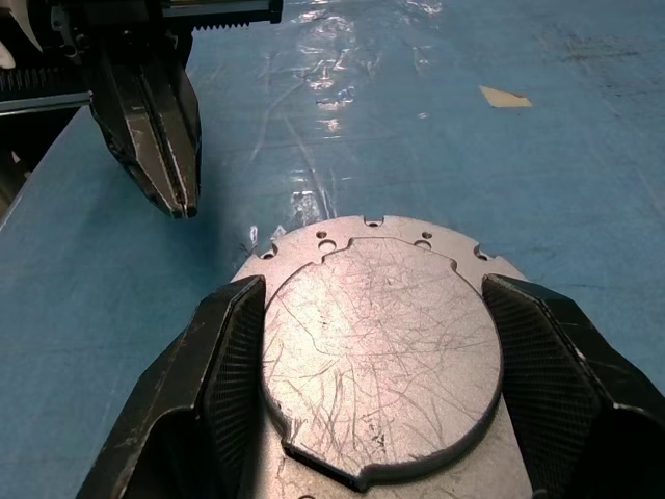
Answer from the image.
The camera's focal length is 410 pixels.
[request] I need the width of the lid at (378, 347).
[reply] approximately 5.1 cm
[request] From where this photo was taken, how far away is the lid at (378, 347)?
[reply] approximately 8.7 cm
